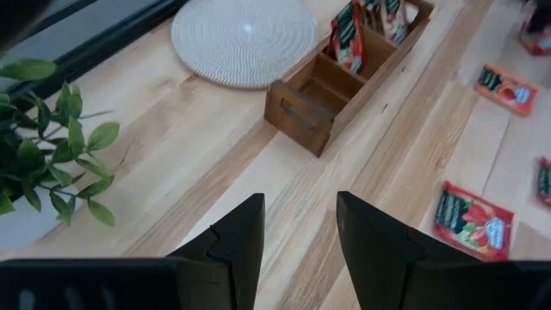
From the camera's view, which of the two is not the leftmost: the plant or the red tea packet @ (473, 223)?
the red tea packet
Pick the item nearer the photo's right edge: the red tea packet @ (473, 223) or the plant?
the red tea packet
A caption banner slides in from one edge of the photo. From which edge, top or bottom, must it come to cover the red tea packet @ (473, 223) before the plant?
bottom
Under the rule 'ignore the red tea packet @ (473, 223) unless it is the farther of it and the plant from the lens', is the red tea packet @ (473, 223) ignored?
no
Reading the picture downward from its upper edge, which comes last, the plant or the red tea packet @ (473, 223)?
the red tea packet
